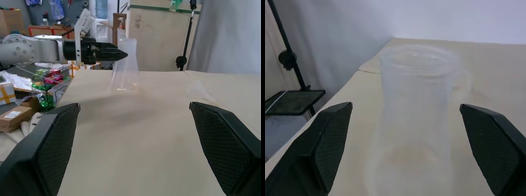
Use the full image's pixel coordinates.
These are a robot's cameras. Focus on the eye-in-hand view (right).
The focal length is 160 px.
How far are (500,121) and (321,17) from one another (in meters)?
0.921

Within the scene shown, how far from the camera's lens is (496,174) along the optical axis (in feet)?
0.220

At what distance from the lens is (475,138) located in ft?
0.280

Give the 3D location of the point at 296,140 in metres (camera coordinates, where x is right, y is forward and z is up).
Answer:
(-0.038, 0.060, -0.016)

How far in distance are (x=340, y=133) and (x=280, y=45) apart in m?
0.937

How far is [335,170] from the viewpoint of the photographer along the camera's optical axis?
74mm

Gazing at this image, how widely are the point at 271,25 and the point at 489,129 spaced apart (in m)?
0.982

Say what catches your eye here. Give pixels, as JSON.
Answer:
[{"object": "clear flask", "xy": [416, 122]}]

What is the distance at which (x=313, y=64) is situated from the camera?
90.8 centimetres

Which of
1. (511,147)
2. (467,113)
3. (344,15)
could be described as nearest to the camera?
(511,147)

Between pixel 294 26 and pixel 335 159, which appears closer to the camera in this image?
pixel 335 159

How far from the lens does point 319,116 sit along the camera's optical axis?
0.073 m

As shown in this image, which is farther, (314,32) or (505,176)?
(314,32)

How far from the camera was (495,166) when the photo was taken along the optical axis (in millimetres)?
68

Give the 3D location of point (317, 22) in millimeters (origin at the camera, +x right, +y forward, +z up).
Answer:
(-390, 797, 383)

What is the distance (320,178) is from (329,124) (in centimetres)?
2.1

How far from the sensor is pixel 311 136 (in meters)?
0.061

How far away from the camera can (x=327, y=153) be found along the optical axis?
6.6cm
